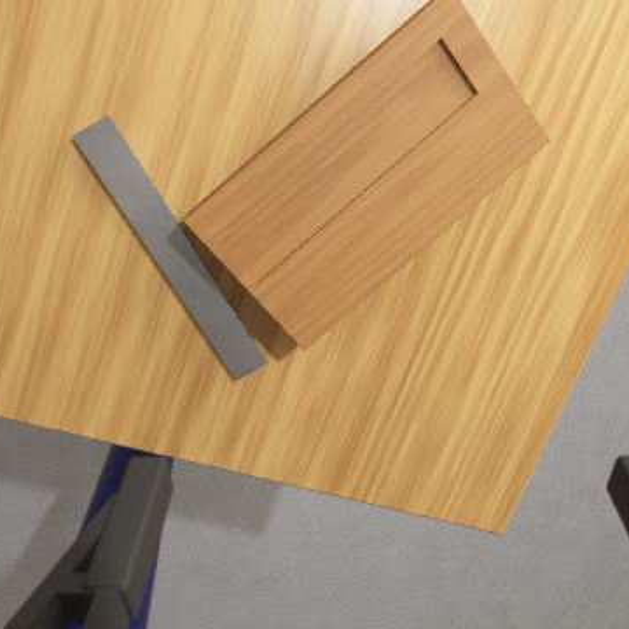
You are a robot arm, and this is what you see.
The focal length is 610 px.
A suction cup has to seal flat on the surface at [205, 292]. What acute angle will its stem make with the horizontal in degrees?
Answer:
90
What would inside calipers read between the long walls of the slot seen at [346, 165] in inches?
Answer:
1.3
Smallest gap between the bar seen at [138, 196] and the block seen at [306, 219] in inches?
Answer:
0.3
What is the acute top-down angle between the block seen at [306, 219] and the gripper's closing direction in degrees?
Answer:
39
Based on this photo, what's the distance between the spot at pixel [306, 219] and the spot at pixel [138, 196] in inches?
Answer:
3.7
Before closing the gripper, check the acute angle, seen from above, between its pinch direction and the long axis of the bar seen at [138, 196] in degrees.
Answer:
61
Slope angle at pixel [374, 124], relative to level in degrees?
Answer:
0
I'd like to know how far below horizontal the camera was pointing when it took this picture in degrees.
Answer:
72
